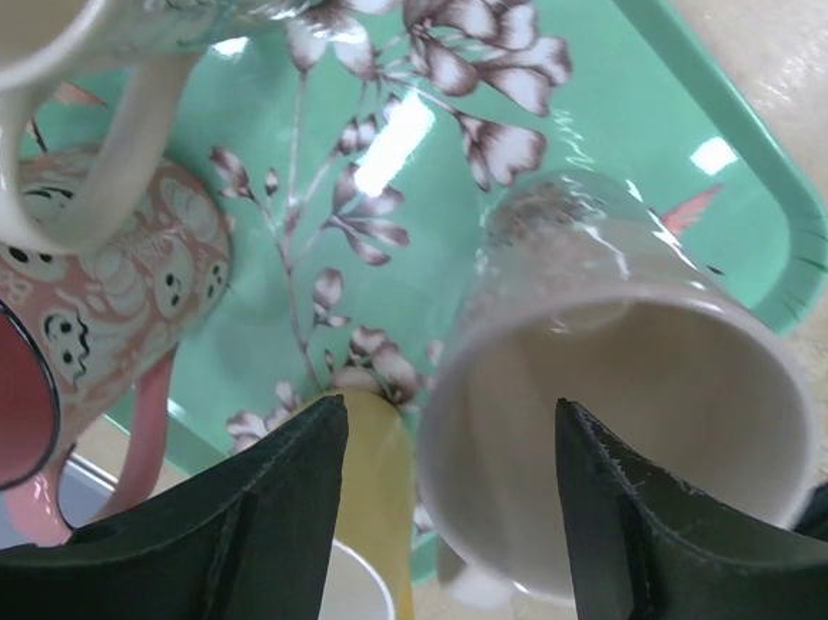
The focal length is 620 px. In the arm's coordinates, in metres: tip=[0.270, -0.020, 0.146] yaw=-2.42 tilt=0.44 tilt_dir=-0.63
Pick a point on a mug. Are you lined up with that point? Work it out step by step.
Mug: pixel (16, 335)
Spot straight below the gripper: (449, 411)
Error right in the image ≈ -0.116 m
Error up in the image ≈ 0.010 m
Image right, in the arm's axes = (cos(yaw), sin(yaw)) = (cos(-2.42), sin(-2.42)) = (-0.751, -0.661)
Image up, in the arm's axes = (-sin(yaw), cos(yaw)) = (0.661, -0.751)
Move = error right × image right + error up × image up = -0.116 × (-0.751, -0.661) + 0.010 × (0.661, -0.751) = (0.094, 0.069) m
Goal = tip + move = (0.270, -0.020) + (0.094, 0.069) = (0.364, 0.049) m
Length of the move = √(0.094² + 0.069²) = 0.117 m
Lined up (within 0.02 m)? 0.117 ≥ 0.02, so no
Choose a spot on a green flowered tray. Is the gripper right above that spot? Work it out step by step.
Green flowered tray: pixel (462, 76)
Spot straight below the gripper: (449, 411)
Error right in the image ≈ -0.014 m (measured parallel to the ground, though from here the point appears right of the landing spot)
Error up in the image ≈ 0.069 m
Image right, in the arm's axes = (cos(yaw), sin(yaw)) = (cos(-2.42), sin(-2.42)) = (-0.751, -0.661)
Image up, in the arm's axes = (-sin(yaw), cos(yaw)) = (0.661, -0.751)
Move = error right × image right + error up × image up = -0.014 × (-0.751, -0.661) + 0.069 × (0.661, -0.751) = (0.056, -0.043) m
Goal = tip + move = (0.270, -0.020) + (0.056, -0.043) = (0.326, -0.063) m
Length of the move = √(0.056² + (-0.043)²) = 0.071 m
Lined up (within 0.02 m)? 0.071 ≥ 0.02, so no
